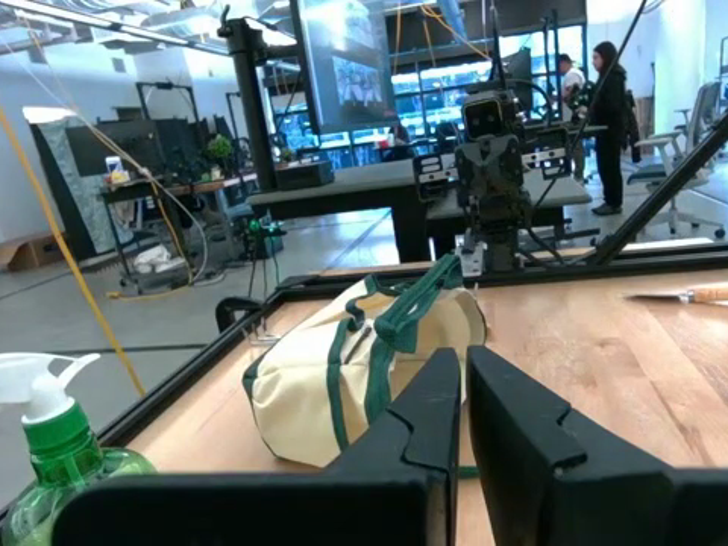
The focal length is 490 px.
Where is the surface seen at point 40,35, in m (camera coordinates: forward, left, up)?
(5.106, 3.146, 2.321)

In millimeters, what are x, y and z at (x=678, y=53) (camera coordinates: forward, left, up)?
(4265, -2908, 2030)

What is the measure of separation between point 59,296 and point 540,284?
523.1cm

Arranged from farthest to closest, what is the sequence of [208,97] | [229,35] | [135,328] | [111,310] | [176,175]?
[208,97], [176,175], [111,310], [135,328], [229,35]

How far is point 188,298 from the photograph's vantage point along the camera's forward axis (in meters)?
4.253

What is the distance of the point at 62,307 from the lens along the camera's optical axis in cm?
454.1

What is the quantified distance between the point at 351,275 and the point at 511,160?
406 millimetres

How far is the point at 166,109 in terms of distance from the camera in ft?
17.893

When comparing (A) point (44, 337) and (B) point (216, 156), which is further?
(B) point (216, 156)

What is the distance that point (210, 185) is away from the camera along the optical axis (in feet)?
15.861

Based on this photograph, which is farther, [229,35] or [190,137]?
[190,137]

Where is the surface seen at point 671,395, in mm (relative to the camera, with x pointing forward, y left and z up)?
(398, -266, -106)

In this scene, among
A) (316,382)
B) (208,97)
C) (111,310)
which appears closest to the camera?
(316,382)

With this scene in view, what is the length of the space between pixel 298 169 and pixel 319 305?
1.637ft

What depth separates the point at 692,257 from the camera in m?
0.677

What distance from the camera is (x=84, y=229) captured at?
522.3cm

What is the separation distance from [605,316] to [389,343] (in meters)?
0.372

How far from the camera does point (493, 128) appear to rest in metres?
0.579

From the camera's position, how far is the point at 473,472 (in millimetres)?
349

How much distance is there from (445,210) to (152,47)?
553.0cm

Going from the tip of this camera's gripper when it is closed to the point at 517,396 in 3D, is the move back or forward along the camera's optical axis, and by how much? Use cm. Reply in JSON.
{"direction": "back", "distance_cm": 3.1}

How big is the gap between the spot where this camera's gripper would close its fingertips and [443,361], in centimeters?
1.4

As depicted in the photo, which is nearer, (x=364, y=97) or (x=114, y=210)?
(x=364, y=97)

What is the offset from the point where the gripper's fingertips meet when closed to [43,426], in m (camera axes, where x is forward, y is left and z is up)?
(0.198, 0.209, -0.071)

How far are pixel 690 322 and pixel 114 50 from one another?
6.162m

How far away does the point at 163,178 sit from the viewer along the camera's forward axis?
15.440 feet

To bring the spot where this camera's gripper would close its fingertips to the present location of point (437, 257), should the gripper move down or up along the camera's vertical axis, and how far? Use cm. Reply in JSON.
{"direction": "up", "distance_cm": 5.6}
